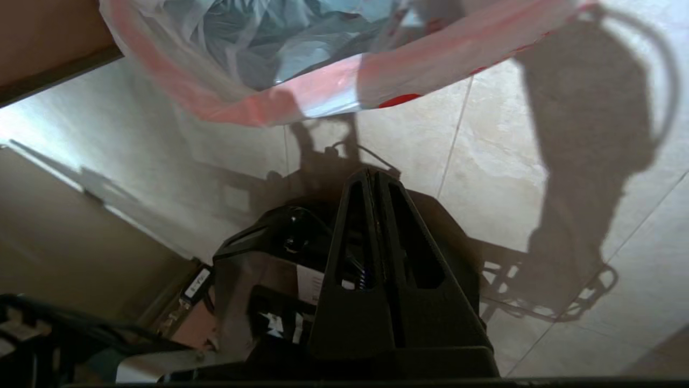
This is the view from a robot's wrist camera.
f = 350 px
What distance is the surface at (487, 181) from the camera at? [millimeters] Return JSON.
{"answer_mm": 579}

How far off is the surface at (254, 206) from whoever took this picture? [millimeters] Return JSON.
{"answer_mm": 816}

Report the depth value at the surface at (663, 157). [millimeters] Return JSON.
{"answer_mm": 463}

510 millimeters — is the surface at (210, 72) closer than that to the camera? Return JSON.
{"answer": true}

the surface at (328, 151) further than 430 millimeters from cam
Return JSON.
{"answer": true}

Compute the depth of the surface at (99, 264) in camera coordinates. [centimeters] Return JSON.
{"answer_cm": 100.6}

